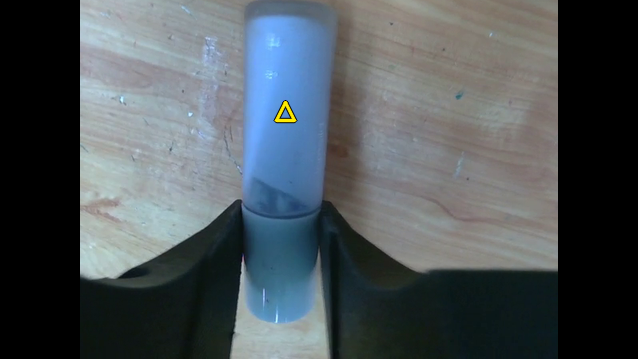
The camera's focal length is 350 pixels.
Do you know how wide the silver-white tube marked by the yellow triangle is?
0.029 meters
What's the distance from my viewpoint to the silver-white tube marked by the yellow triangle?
0.110 meters
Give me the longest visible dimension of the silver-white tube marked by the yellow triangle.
0.113 meters
